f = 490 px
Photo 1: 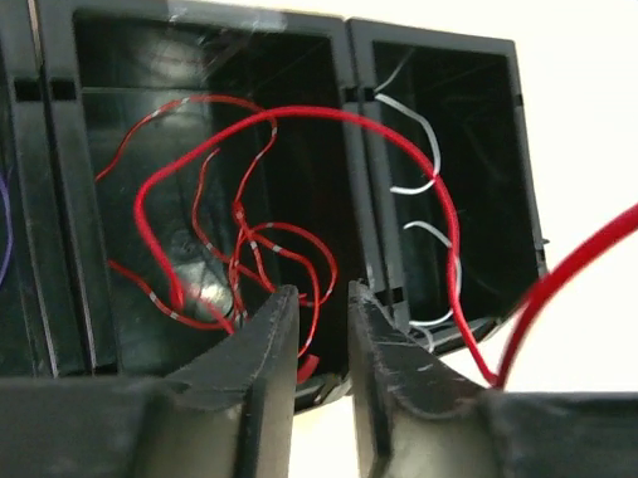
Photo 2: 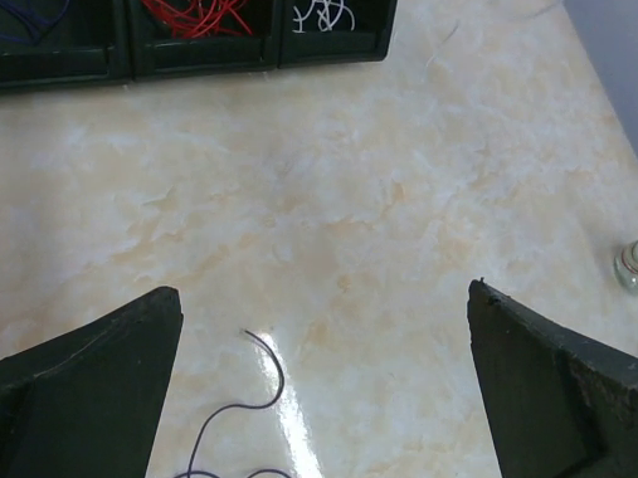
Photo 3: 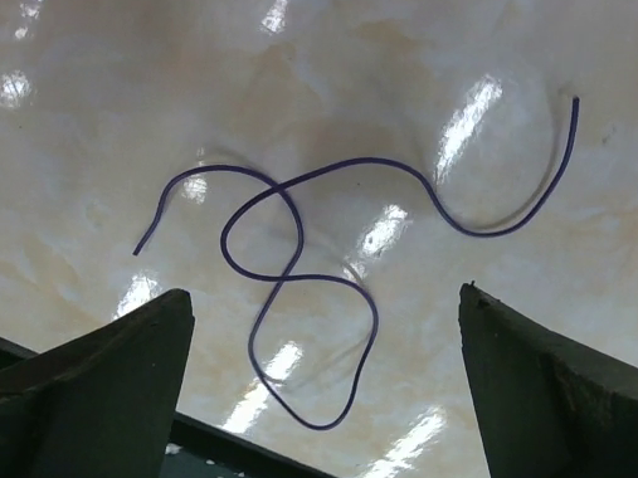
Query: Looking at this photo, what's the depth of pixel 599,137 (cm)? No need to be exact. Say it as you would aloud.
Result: sixteen centimetres
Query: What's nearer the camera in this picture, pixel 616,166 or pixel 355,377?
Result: pixel 616,166
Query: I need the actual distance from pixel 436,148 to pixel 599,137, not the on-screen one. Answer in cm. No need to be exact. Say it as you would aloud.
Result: five centimetres
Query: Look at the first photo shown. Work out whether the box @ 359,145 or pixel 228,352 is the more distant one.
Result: the box @ 359,145
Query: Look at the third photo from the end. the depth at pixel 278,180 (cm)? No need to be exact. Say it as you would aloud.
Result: twenty-six centimetres
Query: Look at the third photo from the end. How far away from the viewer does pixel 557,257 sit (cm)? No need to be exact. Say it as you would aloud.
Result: forty-two centimetres
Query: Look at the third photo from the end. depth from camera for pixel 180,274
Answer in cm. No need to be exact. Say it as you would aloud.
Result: twenty-four centimetres
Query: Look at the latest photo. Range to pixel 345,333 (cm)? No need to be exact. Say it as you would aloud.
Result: twenty centimetres
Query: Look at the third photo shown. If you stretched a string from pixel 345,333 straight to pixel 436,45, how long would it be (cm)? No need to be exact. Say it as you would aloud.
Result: eleven centimetres
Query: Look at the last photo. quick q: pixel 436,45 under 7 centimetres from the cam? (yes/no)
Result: no
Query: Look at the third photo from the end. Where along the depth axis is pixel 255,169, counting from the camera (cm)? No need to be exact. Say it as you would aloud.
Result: twenty-six centimetres
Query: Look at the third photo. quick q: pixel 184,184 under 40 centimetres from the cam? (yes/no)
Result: yes
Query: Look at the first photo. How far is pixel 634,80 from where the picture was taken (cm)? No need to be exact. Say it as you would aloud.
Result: fifty-two centimetres
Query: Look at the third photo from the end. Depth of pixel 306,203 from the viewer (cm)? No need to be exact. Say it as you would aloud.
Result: twenty-four centimetres
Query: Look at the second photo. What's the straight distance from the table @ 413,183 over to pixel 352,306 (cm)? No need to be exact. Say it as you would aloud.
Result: fifteen centimetres
